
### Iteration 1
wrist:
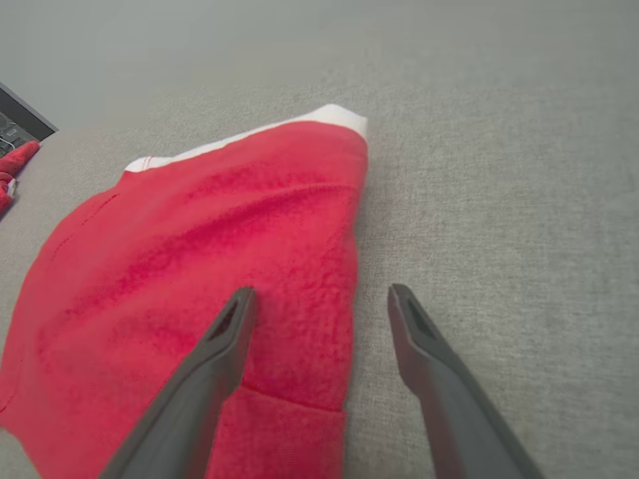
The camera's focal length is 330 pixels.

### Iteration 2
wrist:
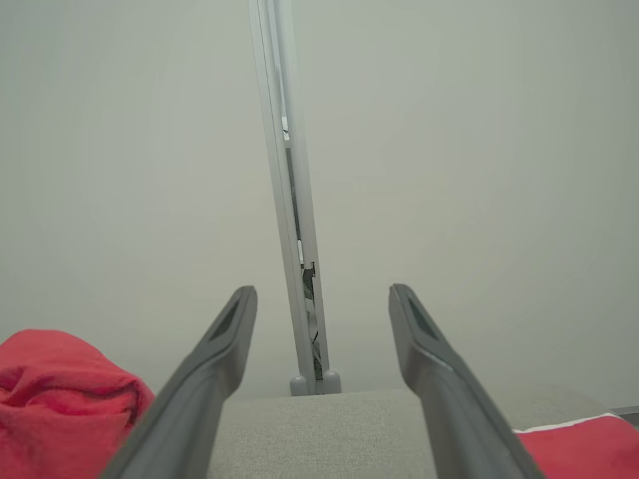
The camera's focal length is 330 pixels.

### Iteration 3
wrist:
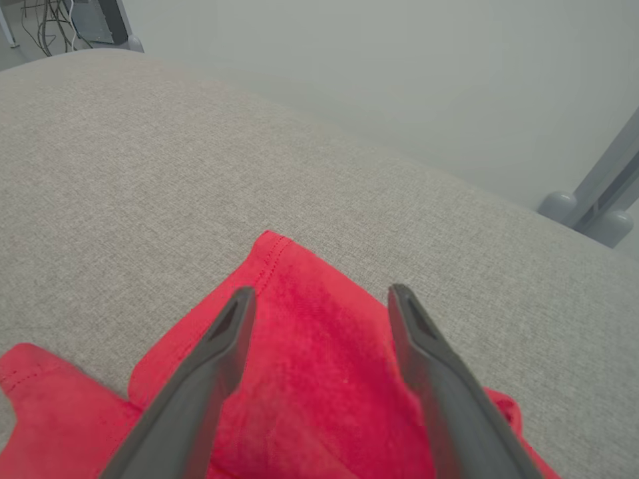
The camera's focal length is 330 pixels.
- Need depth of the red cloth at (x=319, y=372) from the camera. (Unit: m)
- 0.140 m
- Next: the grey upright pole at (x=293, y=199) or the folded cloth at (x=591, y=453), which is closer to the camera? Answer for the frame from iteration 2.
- The folded cloth
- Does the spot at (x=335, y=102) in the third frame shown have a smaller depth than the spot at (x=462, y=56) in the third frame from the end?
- Nope
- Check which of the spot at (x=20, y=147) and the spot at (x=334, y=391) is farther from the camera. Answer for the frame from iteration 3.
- The spot at (x=20, y=147)
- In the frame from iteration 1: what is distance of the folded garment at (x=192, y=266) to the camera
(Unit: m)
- 0.116 m
